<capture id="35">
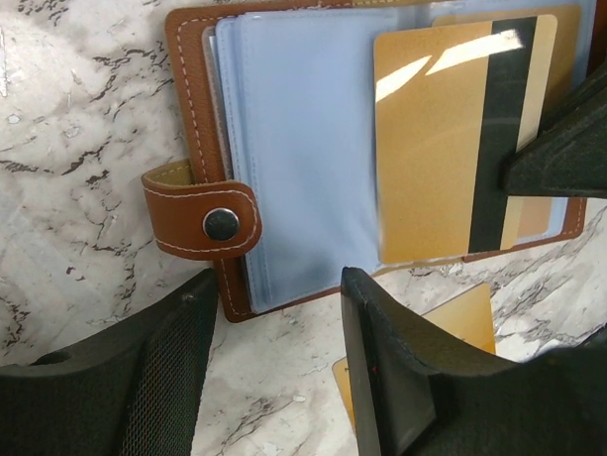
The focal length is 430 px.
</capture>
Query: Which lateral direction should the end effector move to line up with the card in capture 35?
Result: Right
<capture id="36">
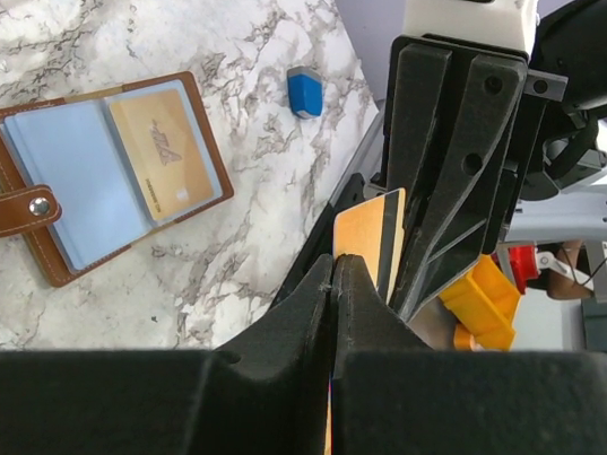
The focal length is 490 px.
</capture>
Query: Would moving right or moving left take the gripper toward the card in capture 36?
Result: Left
